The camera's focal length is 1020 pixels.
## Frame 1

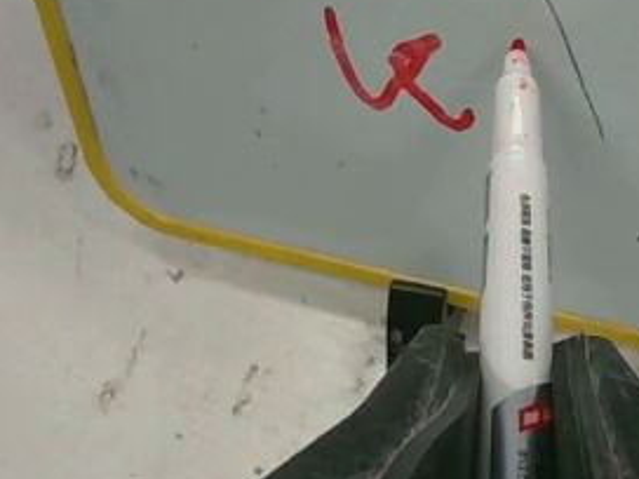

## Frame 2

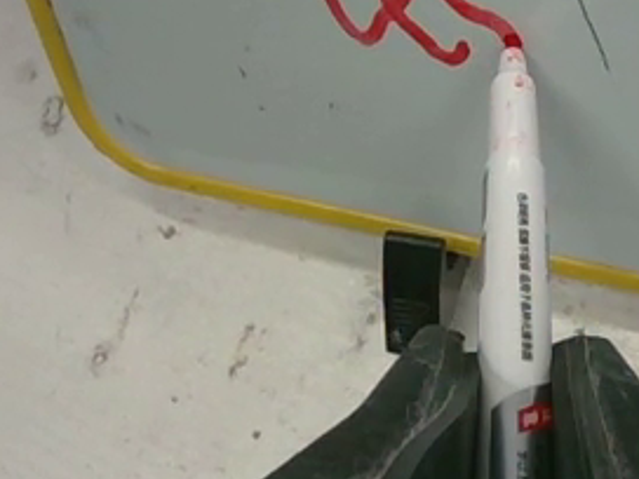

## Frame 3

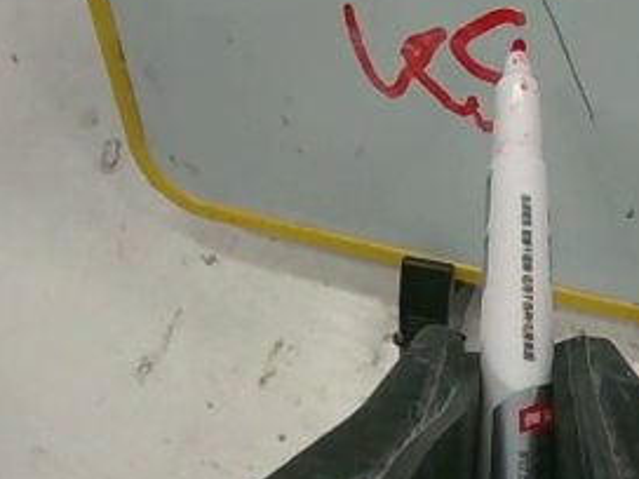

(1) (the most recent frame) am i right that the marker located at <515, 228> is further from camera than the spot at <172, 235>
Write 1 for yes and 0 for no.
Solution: 0
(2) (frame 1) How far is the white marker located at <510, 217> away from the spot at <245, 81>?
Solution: 3.5 inches
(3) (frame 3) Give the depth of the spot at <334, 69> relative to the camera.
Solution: 9.5 inches
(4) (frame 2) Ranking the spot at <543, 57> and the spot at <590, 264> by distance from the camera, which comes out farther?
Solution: The spot at <590, 264>
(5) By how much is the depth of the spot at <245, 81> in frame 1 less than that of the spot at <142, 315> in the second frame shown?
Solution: 1.8 inches
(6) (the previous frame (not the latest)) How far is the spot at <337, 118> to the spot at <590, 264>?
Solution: 2.5 inches
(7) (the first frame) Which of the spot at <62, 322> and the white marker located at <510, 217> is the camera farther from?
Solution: The spot at <62, 322>
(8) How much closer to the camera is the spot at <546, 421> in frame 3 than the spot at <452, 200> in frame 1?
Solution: 3.8 inches
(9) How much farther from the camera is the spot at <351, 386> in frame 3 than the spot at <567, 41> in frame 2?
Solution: 4.2 inches
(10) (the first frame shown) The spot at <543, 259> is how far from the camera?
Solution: 6.0 inches
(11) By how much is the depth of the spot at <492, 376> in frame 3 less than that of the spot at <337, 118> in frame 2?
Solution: 3.3 inches
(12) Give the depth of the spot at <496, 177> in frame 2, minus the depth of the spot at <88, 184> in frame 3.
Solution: -6.9 inches
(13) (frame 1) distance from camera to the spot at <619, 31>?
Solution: 7.0 inches
